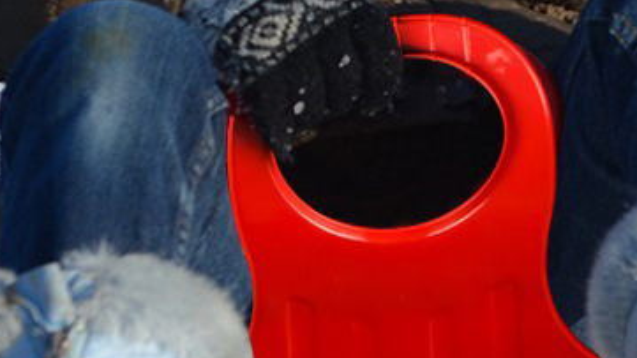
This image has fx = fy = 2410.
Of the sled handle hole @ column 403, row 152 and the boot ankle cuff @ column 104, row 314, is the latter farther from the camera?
No.
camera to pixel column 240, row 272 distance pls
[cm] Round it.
128 centimetres.
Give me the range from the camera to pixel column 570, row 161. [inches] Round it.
51 inches.
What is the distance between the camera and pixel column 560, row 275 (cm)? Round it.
133 centimetres.
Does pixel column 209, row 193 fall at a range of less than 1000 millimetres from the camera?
No.
